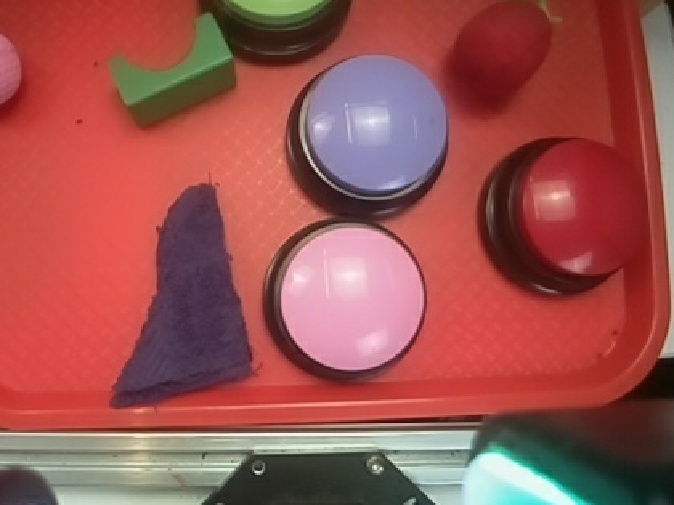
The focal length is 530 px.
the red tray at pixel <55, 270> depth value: 27.9 centimetres
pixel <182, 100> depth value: 29.1 centimetres
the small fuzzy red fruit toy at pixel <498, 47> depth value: 28.2 centimetres
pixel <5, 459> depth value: 26.0 centimetres
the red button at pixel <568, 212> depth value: 28.3 centimetres
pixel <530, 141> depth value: 31.1 centimetres
